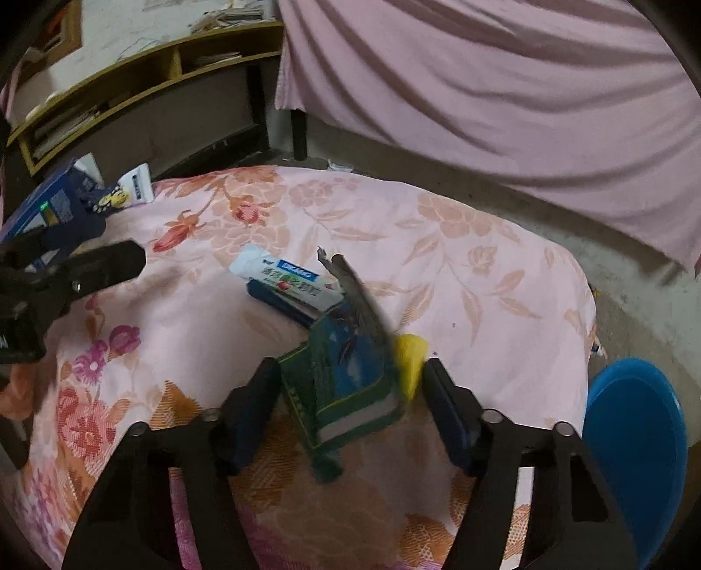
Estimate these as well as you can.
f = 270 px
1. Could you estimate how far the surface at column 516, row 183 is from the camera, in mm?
It's roughly 679 mm from the lens.
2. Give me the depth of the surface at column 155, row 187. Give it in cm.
Estimated at 22.7 cm.
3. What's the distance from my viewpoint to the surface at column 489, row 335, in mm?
Roughly 123 mm.
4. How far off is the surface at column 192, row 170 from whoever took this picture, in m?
It's 0.983 m away.
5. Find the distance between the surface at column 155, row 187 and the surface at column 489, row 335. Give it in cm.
It comes to 33.5 cm.
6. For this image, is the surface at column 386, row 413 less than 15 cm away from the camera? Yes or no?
Yes
